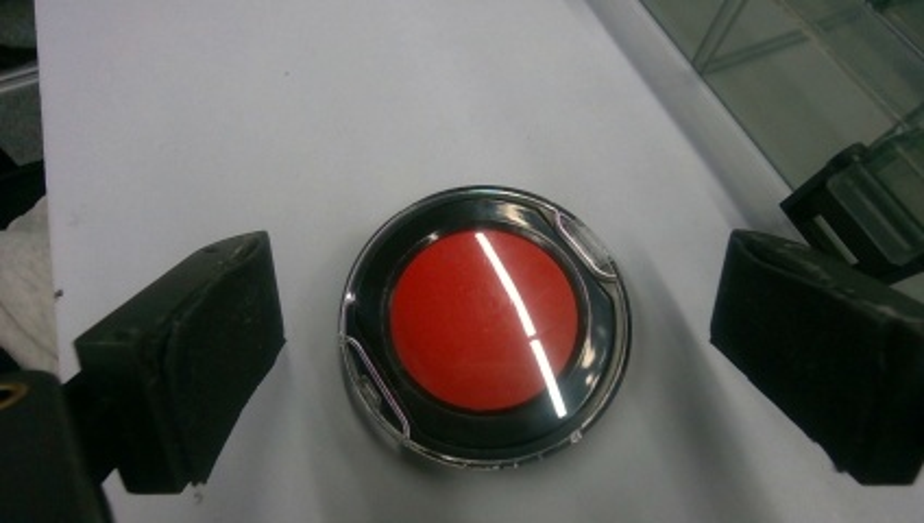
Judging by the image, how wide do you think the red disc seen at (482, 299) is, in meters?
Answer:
0.04 meters
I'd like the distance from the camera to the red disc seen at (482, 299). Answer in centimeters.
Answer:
10 centimeters
